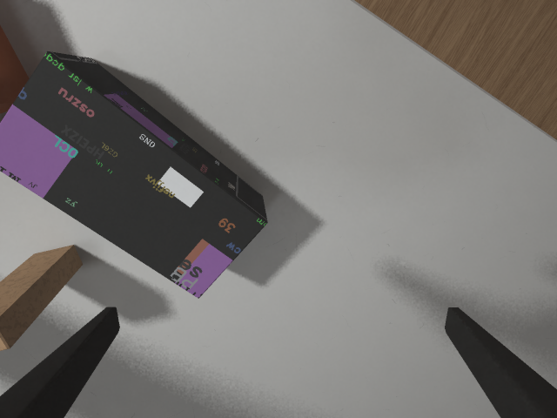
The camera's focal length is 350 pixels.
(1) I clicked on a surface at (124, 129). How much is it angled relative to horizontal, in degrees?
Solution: 0
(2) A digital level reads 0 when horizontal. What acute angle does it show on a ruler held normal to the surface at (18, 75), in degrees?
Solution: 0
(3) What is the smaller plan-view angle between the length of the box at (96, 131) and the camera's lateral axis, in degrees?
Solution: 42
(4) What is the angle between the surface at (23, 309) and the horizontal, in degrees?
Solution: 90
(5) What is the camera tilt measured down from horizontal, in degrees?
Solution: 69
